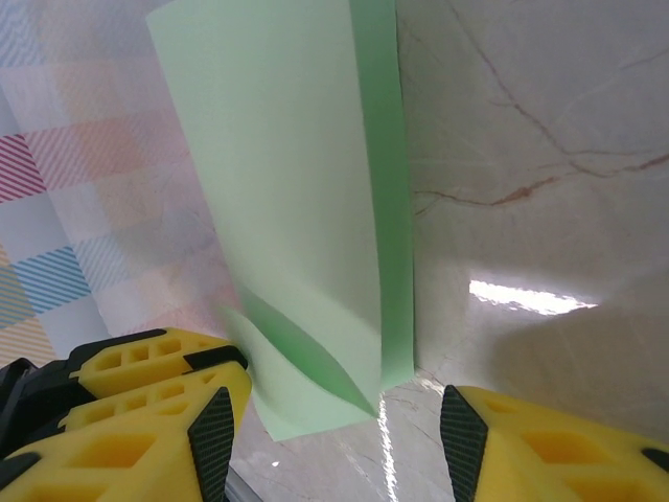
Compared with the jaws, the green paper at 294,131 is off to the left.
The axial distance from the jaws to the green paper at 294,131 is 4.2 cm.
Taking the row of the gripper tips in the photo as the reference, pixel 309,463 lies below it.
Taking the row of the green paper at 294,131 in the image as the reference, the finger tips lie below it.
